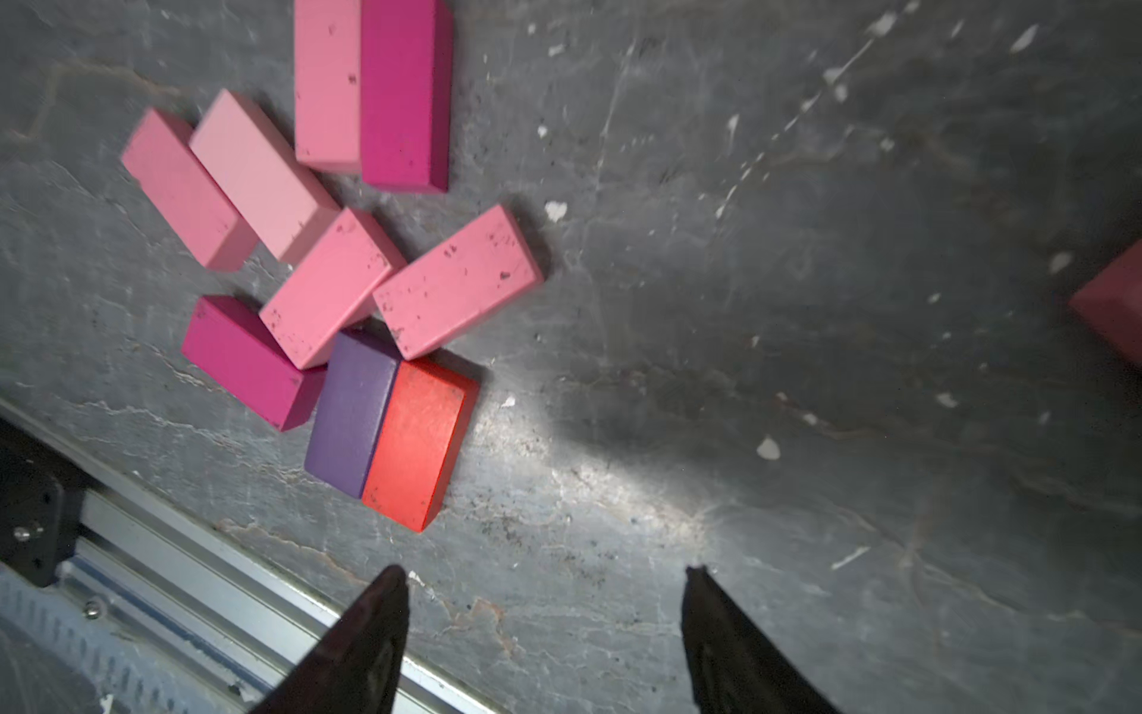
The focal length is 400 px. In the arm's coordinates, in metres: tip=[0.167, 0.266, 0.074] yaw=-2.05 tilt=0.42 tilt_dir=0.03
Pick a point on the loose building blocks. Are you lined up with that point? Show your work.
Loose building blocks: at (336, 284)
Going straight down, the gripper lands at: (588, 477)
Offset right in the picture: about -0.097 m
Offset up in the picture: about 0.070 m
Picture right, in the arm's axes = (cos(yaw), sin(yaw)) = (cos(-2.05), sin(-2.05)) = (-0.461, -0.887)
Picture up, in the arm's axes = (-sin(yaw), cos(yaw)) = (0.887, -0.461)
Move = offset right * picture right + offset up * picture up = -0.097 * (-0.461, -0.887) + 0.070 * (0.887, -0.461) = (0.107, 0.054) m
New position = tip + move = (0.167, 0.266) + (0.107, 0.054) = (0.274, 0.320) m
Distance to move = sqrt(0.107^2 + 0.054^2) = 0.120 m
Lined up (within 0.02 m)? 0.120 >= 0.02, so no
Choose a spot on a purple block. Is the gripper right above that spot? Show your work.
Purple block: at (355, 410)
Going straight down, the gripper lands at: (588, 477)
Offset right in the picture: about -0.091 m
Offset up in the picture: about 0.024 m
Picture right, in the arm's axes = (cos(yaw), sin(yaw)) = (cos(-2.05), sin(-2.05)) = (-0.461, -0.887)
Picture up, in the arm's axes = (-sin(yaw), cos(yaw)) = (0.887, -0.461)
Move = offset right * picture right + offset up * picture up = -0.091 * (-0.461, -0.887) + 0.024 * (0.887, -0.461) = (0.063, 0.070) m
New position = tip + move = (0.167, 0.266) + (0.063, 0.070) = (0.230, 0.336) m
Distance to move = sqrt(0.063^2 + 0.070^2) = 0.094 m
Lined up (within 0.02 m)? 0.094 >= 0.02, so no
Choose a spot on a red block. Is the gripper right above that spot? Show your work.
Red block: at (417, 442)
Going straight down, the gripper lands at: (588, 477)
Offset right in the picture: about -0.064 m
Offset up in the picture: about 0.013 m
Picture right, in the arm's axes = (cos(yaw), sin(yaw)) = (cos(-2.05), sin(-2.05)) = (-0.461, -0.887)
Picture up, in the arm's axes = (-sin(yaw), cos(yaw)) = (0.887, -0.461)
Move = offset right * picture right + offset up * picture up = -0.064 * (-0.461, -0.887) + 0.013 * (0.887, -0.461) = (0.041, 0.051) m
New position = tip + move = (0.167, 0.266) + (0.041, 0.051) = (0.208, 0.317) m
Distance to move = sqrt(0.041^2 + 0.051^2) = 0.065 m
Lined up (within 0.02 m)? 0.065 >= 0.02, so no
